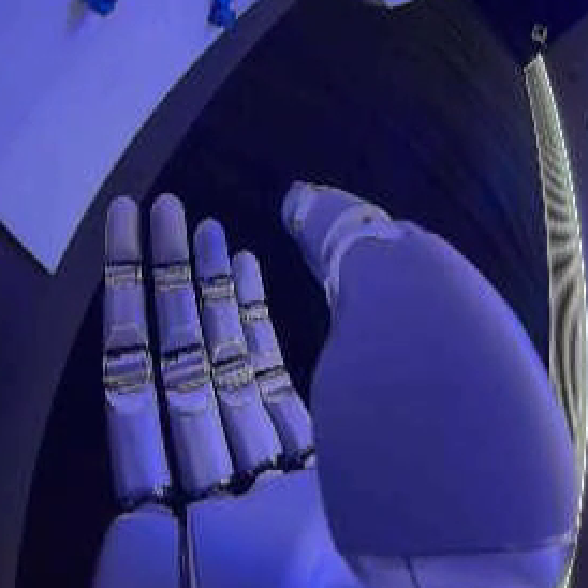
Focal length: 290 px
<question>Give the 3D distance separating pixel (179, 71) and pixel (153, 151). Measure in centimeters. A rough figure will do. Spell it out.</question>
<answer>eight centimetres</answer>
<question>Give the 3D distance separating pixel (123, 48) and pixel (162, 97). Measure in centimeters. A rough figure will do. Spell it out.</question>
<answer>nine centimetres</answer>
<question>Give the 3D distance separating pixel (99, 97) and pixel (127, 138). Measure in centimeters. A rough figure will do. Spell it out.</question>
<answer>seven centimetres</answer>
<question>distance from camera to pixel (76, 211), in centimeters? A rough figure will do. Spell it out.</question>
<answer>eighteen centimetres</answer>
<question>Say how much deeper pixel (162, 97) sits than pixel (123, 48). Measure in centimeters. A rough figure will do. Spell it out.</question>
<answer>nine centimetres</answer>
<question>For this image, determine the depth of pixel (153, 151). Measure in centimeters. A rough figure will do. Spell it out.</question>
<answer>twenty-nine centimetres</answer>
